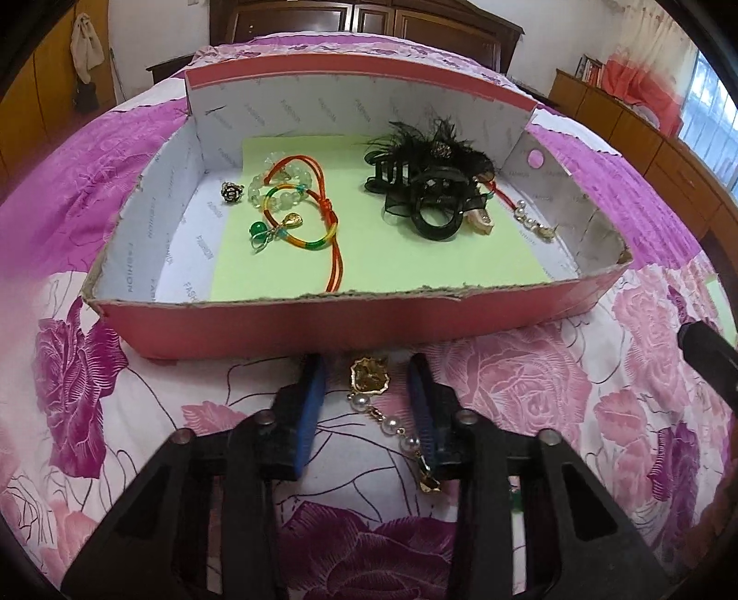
**Need depth of the matching pearl earring at x=538, y=224 from the camera. In mm, please.**
The camera is separated from the matching pearl earring at x=538, y=224 by 185 mm.

**Need depth of the point at x=342, y=302 from the camera. In mm, please.**
Relative to the camera, the point at x=342, y=302 sits at a depth of 75 mm.

**what depth is the point at x=530, y=354 at
In mm, please.**
The depth of the point at x=530, y=354 is 124 mm.

**Depth reading at the small flower charm at x=231, y=192, in mm?**
The depth of the small flower charm at x=231, y=192 is 156 mm.

**I want to know how far the red shoebox at x=323, y=323 is from the camera. In mm, please.**
The red shoebox at x=323, y=323 appears at a camera distance of 85 mm.

